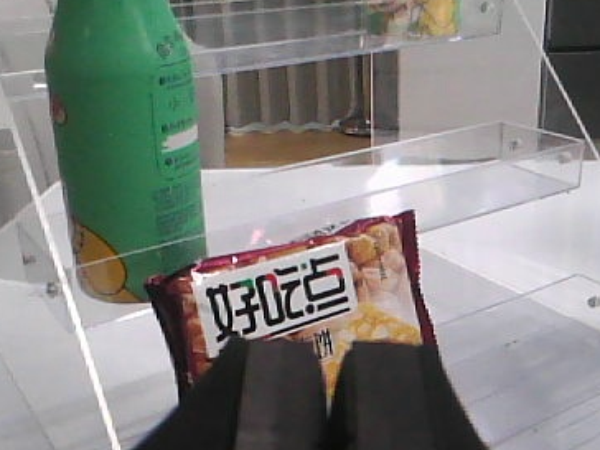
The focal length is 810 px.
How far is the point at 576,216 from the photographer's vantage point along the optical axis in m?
0.752

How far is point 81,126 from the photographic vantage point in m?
0.358

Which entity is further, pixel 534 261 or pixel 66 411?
pixel 534 261

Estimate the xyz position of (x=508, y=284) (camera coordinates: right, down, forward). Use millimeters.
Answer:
(162, 46, 624)

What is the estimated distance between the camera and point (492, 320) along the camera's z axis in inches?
22.32

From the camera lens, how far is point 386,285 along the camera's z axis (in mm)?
397

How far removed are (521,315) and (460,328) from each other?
0.161ft

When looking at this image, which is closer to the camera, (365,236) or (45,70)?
(45,70)

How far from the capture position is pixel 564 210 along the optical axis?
76.8 centimetres

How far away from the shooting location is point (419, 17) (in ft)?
1.709

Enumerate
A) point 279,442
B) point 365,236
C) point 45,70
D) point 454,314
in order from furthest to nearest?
point 454,314 > point 365,236 > point 45,70 > point 279,442

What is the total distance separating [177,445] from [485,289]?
55.3cm

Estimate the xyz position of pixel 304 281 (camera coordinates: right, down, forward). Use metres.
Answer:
(0.002, 0.026, 0.373)

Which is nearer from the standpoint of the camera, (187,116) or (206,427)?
(206,427)

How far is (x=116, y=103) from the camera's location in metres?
0.352

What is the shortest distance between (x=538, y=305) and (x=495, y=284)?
0.153 feet

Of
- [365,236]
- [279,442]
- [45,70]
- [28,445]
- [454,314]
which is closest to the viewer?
[279,442]

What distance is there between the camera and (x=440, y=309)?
58.8 cm

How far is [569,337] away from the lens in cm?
54.0

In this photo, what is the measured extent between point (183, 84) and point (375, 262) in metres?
0.124

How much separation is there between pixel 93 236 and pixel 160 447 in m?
0.303

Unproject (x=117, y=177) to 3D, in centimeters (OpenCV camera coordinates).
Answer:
(-8.1, -2.1, 36.5)

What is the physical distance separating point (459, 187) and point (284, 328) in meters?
0.168
